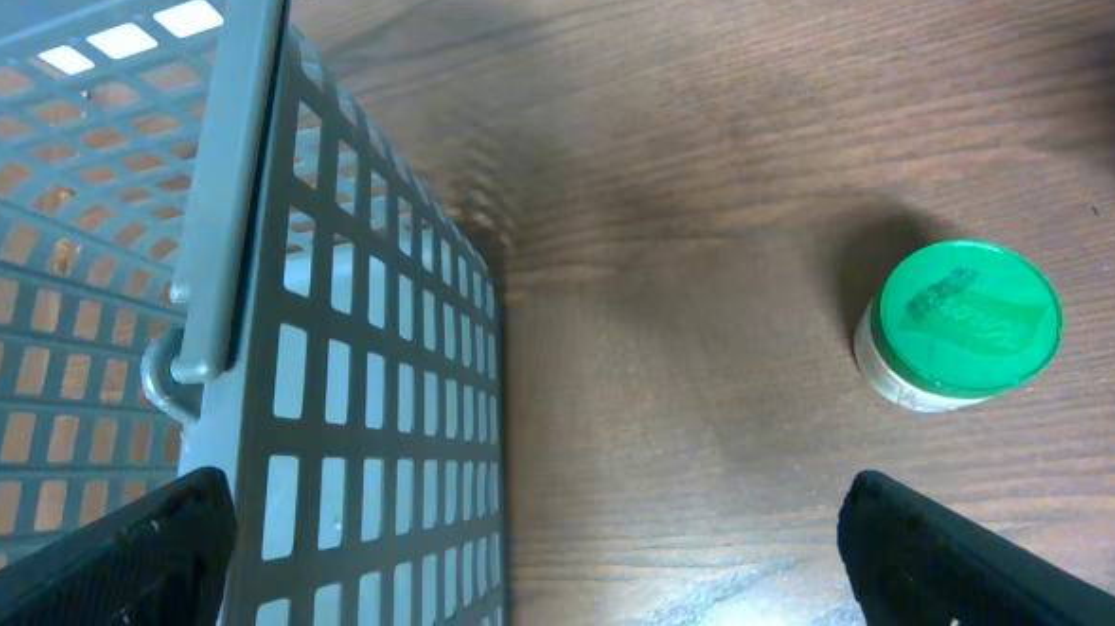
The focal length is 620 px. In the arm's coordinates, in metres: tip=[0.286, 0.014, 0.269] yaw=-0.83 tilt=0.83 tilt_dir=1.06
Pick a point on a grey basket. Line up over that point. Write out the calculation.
Grey basket: at (207, 140)
Spot straight below the gripper: (691, 494)
Offset right in the picture ≈ -0.079 m
Offset up in the picture ≈ 0.076 m
Picture right, in the arm's axes = (cos(yaw), sin(yaw)) = (cos(-0.83), sin(-0.83)) = (0.675, -0.738)
Picture up, in the arm's axes = (-sin(yaw), cos(yaw)) = (0.738, 0.675)
Move = offset right × picture right + offset up × picture up = -0.079 × (0.675, -0.738) + 0.076 × (0.738, 0.675) = (0.003, 0.110) m
Target = tip + move = (0.286, 0.014) + (0.003, 0.110) = (0.289, 0.124) m
Distance to move = √(0.003² + 0.110²) = 0.110 m
Already lined up (within 0.02 m)? 0.110 ≥ 0.02, so no
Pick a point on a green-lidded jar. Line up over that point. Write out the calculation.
Green-lidded jar: at (956, 339)
Spot straight below the gripper: (691, 494)
Offset right in the picture ≈ 0.118 m
Offset up in the picture ≈ 0.061 m
Picture right, in the arm's axes = (cos(yaw), sin(yaw)) = (cos(-0.83), sin(-0.83)) = (0.675, -0.738)
Picture up, in the arm's axes = (-sin(yaw), cos(yaw)) = (0.738, 0.675)
Move = offset right × picture right + offset up × picture up = 0.118 × (0.675, -0.738) + 0.061 × (0.738, 0.675) = (0.125, -0.046) m
Target = tip + move = (0.286, 0.014) + (0.125, -0.046) = (0.411, -0.032) m
Distance to move = √(0.125² + (-0.046)²) = 0.133 m
Already lined up (within 0.02 m)? 0.133 ≥ 0.02, so no
